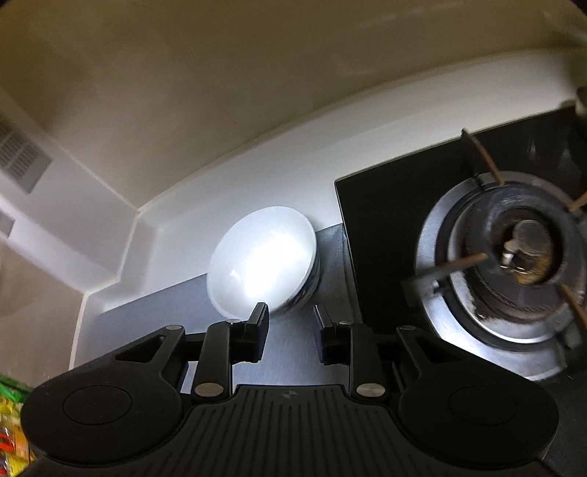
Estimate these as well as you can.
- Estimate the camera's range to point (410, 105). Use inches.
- About 12.7 inches
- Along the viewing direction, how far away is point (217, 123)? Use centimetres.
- About 35.4 centimetres
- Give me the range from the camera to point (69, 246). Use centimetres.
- About 32.5 centimetres
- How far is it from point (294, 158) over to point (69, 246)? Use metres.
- About 0.379 metres
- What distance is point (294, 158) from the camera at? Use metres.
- About 0.397 metres
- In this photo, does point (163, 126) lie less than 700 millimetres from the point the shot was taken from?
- Yes
